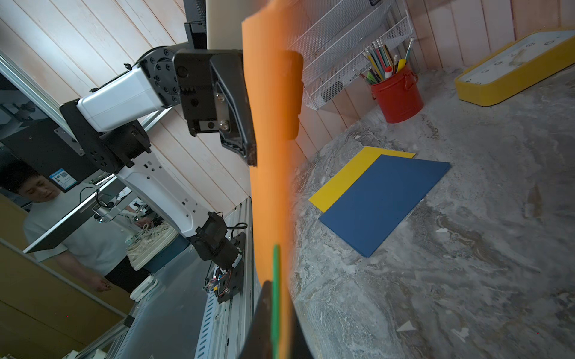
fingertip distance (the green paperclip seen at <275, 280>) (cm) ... 1.9
